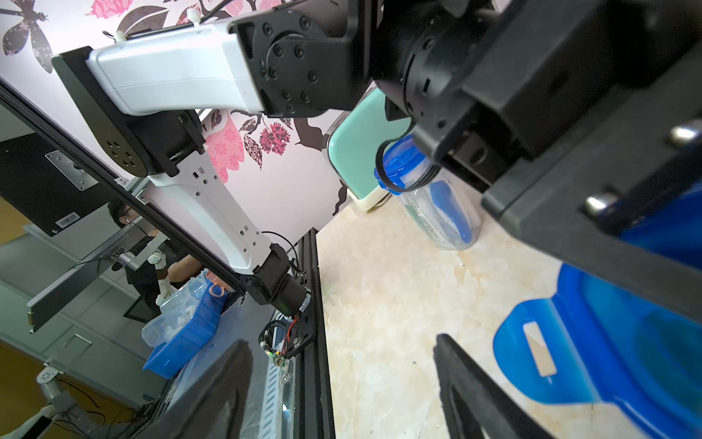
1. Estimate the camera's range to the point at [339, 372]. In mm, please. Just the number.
339
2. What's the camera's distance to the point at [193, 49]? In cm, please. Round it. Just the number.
18
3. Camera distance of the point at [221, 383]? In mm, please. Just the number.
73
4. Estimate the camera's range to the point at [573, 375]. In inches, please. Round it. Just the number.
7
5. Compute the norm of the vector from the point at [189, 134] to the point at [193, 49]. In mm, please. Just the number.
158
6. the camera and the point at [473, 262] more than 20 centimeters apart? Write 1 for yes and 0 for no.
1
